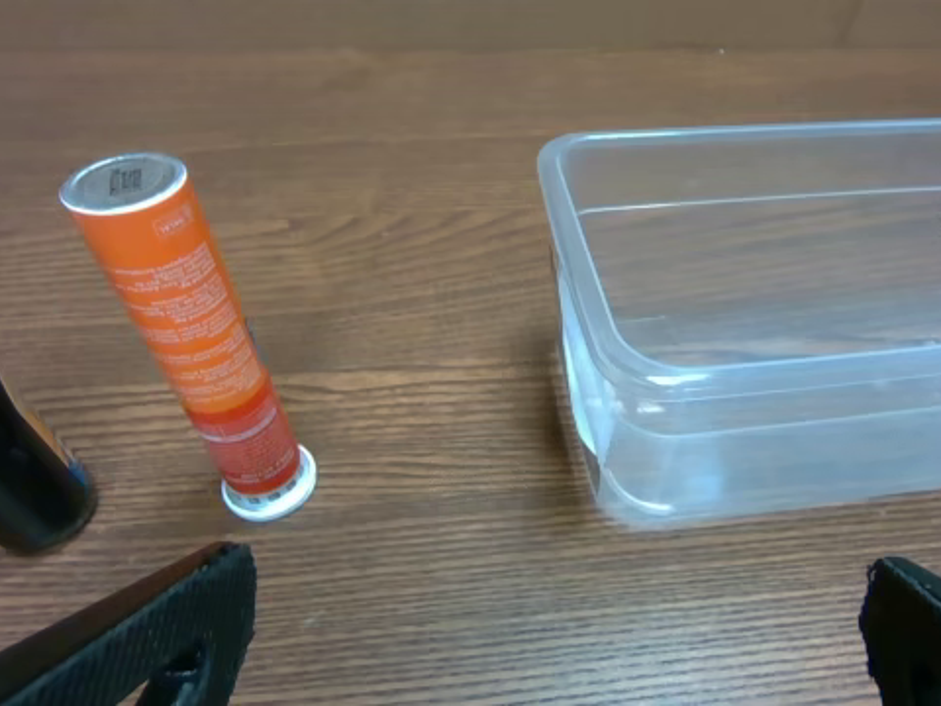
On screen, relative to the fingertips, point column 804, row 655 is lower.
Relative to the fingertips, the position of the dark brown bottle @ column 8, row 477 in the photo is higher.
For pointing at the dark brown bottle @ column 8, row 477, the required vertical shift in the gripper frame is down.
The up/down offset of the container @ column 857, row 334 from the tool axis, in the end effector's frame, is 2.4in down.
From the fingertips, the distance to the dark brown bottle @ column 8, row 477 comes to 8.1in.
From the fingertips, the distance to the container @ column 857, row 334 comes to 11.0in.
